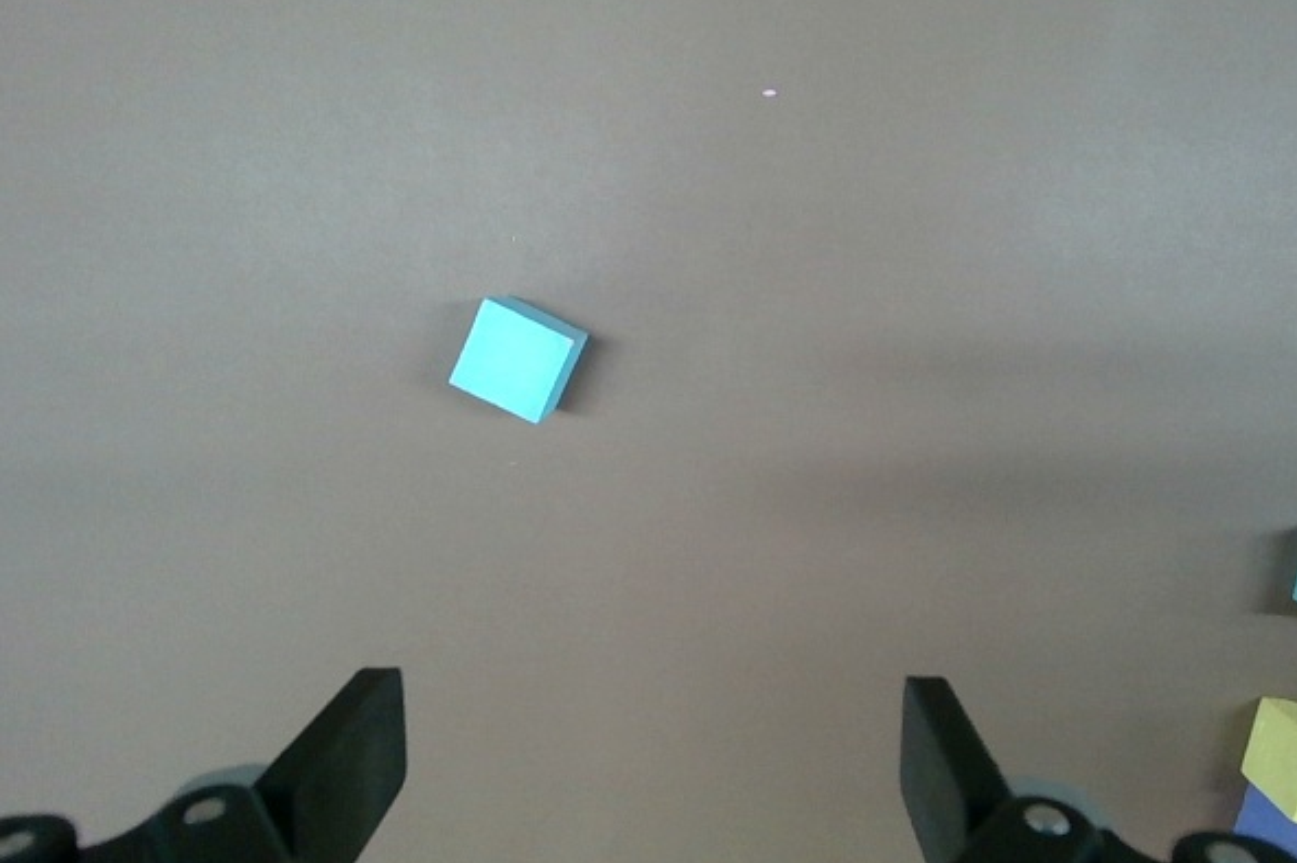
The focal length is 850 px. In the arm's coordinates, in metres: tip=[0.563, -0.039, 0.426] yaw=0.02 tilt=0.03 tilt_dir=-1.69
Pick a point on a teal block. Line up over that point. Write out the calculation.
Teal block: pixel (518, 358)
Going straight down, the gripper lands at: (696, 413)
Gap right in the image ≈ -0.109 m
Gap up in the image ≈ 0.045 m
Image right, in the arm's axes = (cos(yaw), sin(yaw)) = (cos(0.02), sin(0.02)) = (1.000, 0.020)
Image up, in the arm's axes = (-sin(yaw), cos(yaw)) = (-0.020, 1.000)
Move = gap right × image right + gap up × image up = -0.109 × (1.000, 0.020) + 0.045 × (-0.020, 1.000) = (-0.110, 0.043) m
Target = tip + move = (0.563, -0.039) + (-0.110, 0.043) = (0.453, 0.004) m
Distance to move = √((-0.110)² + 0.043²) = 0.118 m
Already lined up (within 0.02 m)? 0.118 ≥ 0.02, so no
